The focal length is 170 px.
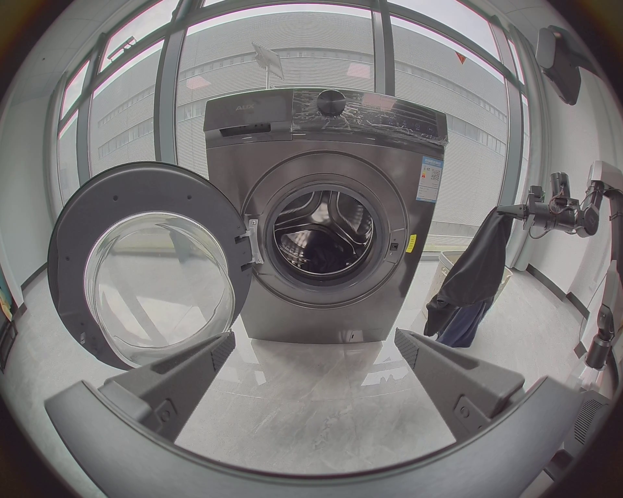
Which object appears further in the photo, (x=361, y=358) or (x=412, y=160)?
(x=361, y=358)

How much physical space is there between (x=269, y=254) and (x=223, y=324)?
219 millimetres

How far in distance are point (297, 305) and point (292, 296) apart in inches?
1.47

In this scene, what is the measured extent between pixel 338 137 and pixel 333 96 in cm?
8.9

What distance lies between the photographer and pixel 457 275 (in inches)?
13.66

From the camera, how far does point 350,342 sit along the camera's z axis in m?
0.642

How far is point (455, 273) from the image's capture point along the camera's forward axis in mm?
361

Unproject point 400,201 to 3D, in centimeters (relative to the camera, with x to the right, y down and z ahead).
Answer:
(22.4, -11.6, 38.3)

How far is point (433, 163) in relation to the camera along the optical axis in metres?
0.332

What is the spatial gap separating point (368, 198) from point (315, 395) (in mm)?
646

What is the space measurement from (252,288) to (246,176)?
334mm

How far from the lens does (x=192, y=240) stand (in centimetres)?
25.5

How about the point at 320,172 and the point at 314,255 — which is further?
the point at 314,255

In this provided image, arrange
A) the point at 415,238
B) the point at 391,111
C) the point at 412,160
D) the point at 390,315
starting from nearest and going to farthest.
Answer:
the point at 391,111 < the point at 412,160 < the point at 415,238 < the point at 390,315

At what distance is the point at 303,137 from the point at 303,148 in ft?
0.081

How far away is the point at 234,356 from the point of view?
0.578 metres

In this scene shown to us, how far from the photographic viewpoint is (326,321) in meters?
0.572

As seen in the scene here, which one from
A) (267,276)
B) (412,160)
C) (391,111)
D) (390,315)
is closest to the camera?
(391,111)

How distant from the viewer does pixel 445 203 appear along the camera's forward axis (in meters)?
1.166

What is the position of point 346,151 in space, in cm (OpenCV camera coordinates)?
(7.8, -21.3, 33.4)

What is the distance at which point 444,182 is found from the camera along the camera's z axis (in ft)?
3.560

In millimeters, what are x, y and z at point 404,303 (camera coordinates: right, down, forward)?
(536, 320, 867)

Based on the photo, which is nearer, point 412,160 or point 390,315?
point 412,160
